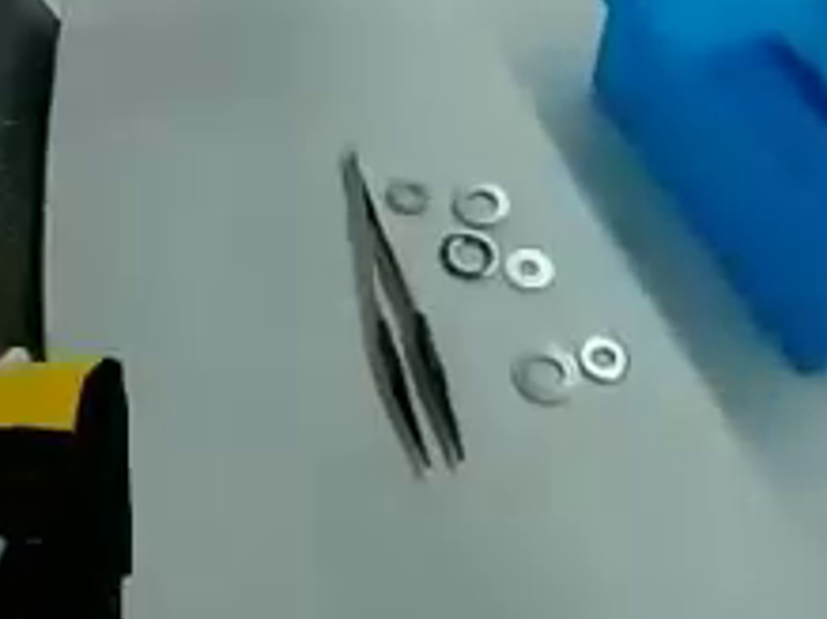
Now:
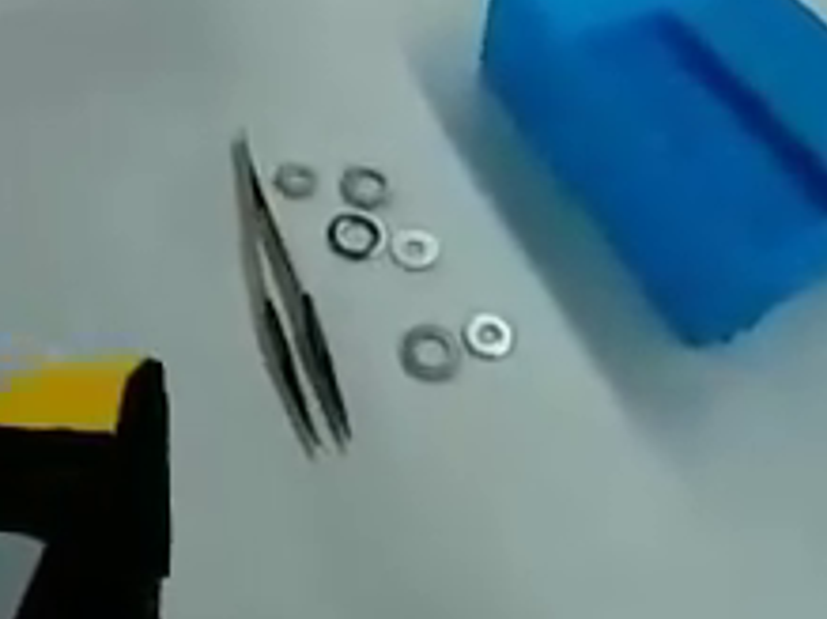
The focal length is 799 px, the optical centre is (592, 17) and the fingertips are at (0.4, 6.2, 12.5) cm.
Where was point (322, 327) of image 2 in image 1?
[435, 346]
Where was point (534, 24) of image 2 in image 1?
[649, 45]
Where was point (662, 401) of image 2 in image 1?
[771, 428]
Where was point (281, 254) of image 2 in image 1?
[394, 272]
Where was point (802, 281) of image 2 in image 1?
out of view
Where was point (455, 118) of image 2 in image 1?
[568, 139]
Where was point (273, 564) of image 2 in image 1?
[378, 587]
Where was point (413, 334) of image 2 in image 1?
[527, 355]
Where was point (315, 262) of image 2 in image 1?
[428, 281]
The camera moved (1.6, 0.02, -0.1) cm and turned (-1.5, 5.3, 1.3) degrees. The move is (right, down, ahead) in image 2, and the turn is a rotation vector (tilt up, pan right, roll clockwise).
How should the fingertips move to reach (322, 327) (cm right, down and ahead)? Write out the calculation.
Same point in image 1: (435, 346)
Lens distortion: too large to triangulate
Depth ≈ 21.9 cm
Right of the camera ≈ -8.2 cm
Down from the camera ≈ 9.4 cm
From the fingertips = (right, down, depth) − fingertips = (-8.2, 9.4, 21.9) − (0.4, 6.2, 12.5) = (-8.6, 3.2, 9.4) cm
Would the fingertips close on that exact spot? no
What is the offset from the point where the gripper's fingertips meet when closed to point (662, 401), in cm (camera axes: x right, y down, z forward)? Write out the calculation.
Same point in image 1: (771, 428)
Lens distortion: too large to triangulate
Depth ≈ 22.7 cm
Right of the camera ≈ 2.2 cm
Down from the camera ≈ 12.0 cm
From the fingertips = (right, down, depth) − fingertips = (2.2, 12.0, 22.7) − (0.4, 6.2, 12.5) = (1.8, 5.8, 10.2) cm
Would the fingertips close on that exact spot? no
